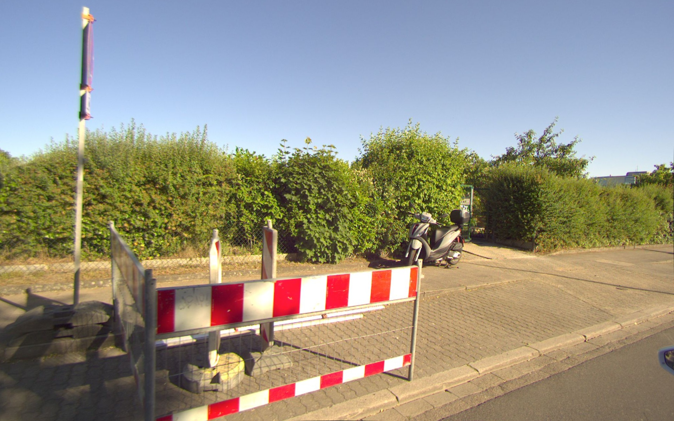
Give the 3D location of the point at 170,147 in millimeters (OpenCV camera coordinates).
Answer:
(-2769, -1035, 5672)

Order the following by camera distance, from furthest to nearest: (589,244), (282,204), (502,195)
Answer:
1. (589,244)
2. (502,195)
3. (282,204)

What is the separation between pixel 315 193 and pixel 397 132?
11.6ft

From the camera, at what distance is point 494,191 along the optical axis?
1184 cm

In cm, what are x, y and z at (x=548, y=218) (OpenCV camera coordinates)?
(667, 16, 1101)

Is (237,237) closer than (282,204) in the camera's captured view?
No

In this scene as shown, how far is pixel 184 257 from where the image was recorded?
19.2 ft

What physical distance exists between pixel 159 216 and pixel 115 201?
64 cm

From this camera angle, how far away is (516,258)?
29.9 ft

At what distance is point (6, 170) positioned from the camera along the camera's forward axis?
469cm

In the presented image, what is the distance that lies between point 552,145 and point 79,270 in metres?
16.1

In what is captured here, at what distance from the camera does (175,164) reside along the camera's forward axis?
221 inches

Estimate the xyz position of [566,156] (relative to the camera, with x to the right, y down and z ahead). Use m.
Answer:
(8.82, -2.12, 13.45)

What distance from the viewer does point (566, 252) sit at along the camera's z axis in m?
10.9

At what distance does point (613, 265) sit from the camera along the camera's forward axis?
28.9 ft

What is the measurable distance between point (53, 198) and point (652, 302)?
962 cm

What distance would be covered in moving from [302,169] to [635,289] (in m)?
6.80

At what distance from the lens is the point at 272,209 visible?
657 centimetres

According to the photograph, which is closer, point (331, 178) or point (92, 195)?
point (92, 195)

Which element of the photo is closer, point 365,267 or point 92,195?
point 92,195

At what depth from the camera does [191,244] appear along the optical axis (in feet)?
20.6

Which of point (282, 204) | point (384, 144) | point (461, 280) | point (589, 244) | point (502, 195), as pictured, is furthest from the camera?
point (589, 244)

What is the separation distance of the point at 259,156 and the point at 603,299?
22.2 feet
